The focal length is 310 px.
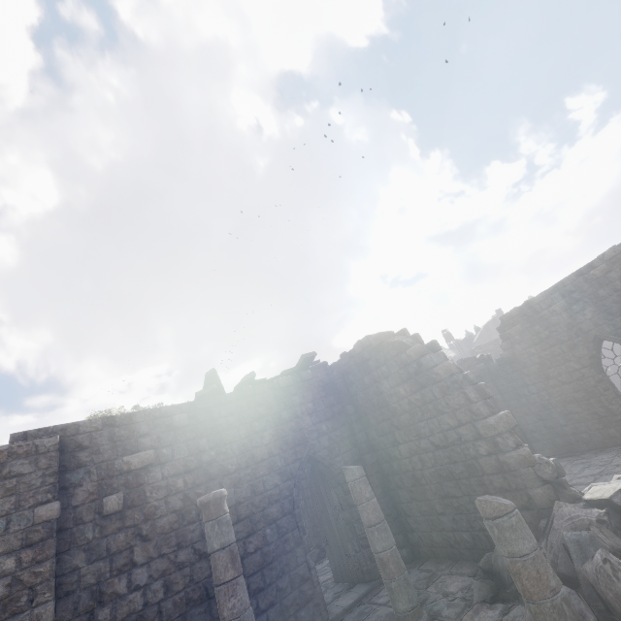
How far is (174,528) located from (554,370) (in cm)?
1665

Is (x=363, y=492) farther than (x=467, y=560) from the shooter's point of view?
No

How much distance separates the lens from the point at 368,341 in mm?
11047

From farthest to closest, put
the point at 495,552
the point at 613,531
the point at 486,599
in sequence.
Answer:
1. the point at 495,552
2. the point at 486,599
3. the point at 613,531

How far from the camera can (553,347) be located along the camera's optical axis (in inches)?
574

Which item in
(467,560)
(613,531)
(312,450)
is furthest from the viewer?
(312,450)

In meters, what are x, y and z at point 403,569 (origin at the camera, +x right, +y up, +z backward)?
(2.07, -5.78, -6.95)

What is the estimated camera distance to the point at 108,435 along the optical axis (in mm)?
8383

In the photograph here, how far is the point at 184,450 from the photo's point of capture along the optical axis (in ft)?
29.7

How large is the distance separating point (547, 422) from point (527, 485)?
1024 centimetres

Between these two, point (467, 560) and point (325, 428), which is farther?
point (325, 428)

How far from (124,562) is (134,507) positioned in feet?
3.52

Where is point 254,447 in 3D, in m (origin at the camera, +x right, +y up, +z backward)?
(-1.79, -4.40, -9.96)

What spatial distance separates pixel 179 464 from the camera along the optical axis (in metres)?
8.80

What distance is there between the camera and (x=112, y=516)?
24.7 feet

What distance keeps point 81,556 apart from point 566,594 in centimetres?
925

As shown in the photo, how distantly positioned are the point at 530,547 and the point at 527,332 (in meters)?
13.4

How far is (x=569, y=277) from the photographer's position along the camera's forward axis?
45.6 ft

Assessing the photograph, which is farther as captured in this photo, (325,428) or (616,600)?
(325,428)

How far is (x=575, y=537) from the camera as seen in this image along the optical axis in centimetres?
567

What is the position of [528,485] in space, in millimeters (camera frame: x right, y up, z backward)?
(4977, -4001, -7094)

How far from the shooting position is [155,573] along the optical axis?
7348 mm

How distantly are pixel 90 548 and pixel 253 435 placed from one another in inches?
182
